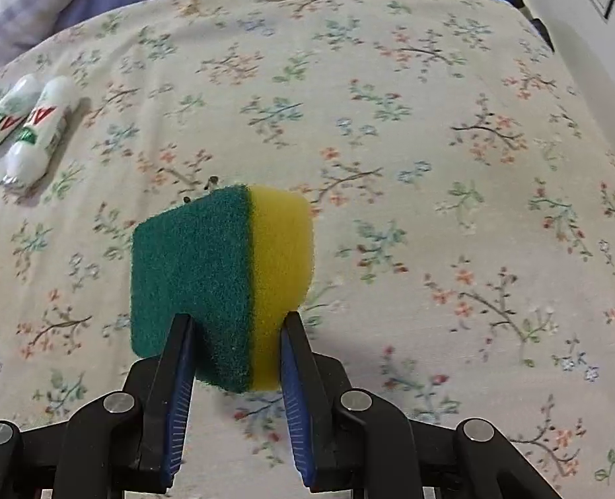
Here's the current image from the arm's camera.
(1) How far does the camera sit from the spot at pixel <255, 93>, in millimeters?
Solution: roughly 298 mm
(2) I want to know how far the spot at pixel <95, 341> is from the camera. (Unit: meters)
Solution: roughly 0.222 m
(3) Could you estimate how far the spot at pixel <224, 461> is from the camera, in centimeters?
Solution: roughly 19.1 cm
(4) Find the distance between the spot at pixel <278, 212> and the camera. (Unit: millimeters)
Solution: roughly 118 mm
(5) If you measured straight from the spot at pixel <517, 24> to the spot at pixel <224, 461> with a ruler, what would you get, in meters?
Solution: roughly 0.427 m
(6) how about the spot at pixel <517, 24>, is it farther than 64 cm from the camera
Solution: no
